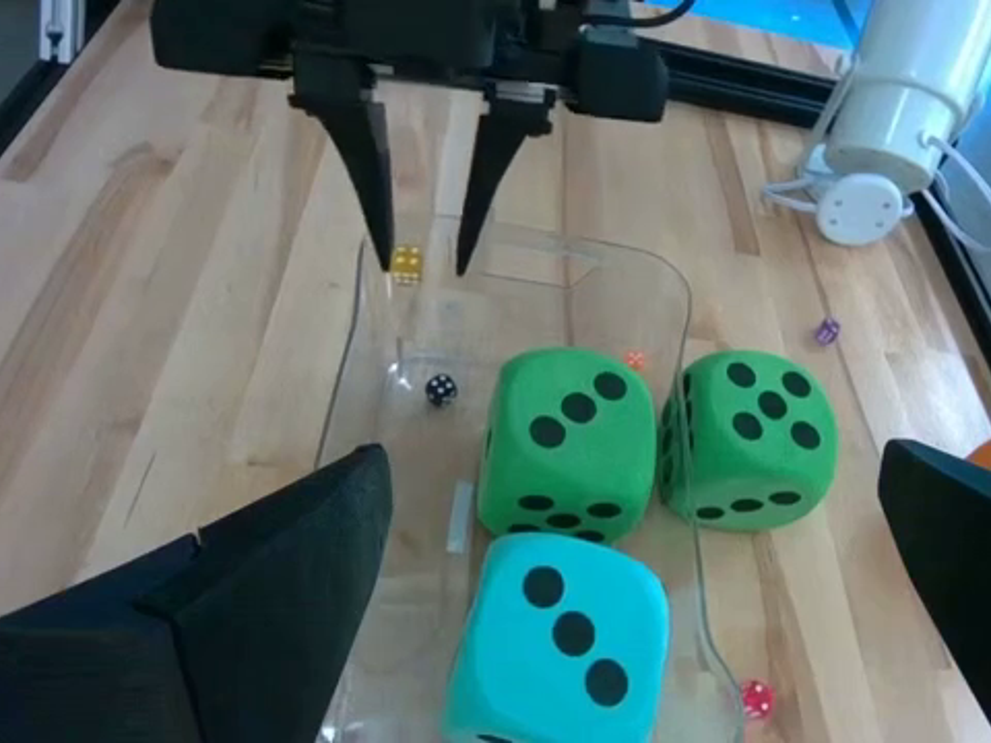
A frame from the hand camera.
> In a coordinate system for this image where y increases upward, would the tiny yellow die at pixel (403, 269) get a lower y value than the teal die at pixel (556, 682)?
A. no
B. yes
A. no
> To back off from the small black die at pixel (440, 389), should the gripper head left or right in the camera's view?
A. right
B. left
A. right
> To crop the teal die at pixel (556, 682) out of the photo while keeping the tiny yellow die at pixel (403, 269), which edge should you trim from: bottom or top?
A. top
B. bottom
B. bottom
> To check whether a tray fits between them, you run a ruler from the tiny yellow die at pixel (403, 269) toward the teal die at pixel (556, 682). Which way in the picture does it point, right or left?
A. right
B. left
A. right
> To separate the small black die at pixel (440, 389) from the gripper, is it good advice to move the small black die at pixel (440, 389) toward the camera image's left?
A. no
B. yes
B. yes
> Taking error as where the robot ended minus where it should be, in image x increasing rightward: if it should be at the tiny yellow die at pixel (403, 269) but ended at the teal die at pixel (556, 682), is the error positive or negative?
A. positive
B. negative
A. positive
